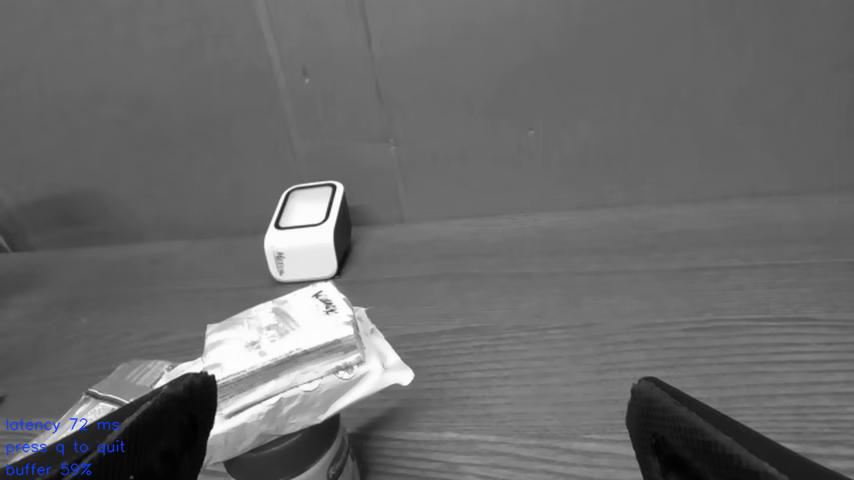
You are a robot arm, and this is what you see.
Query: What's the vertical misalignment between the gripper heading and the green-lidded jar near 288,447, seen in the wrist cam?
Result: 4 in down.
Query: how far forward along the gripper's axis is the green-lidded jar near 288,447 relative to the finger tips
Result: Around 3 in.
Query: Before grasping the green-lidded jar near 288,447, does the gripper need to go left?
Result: Yes.
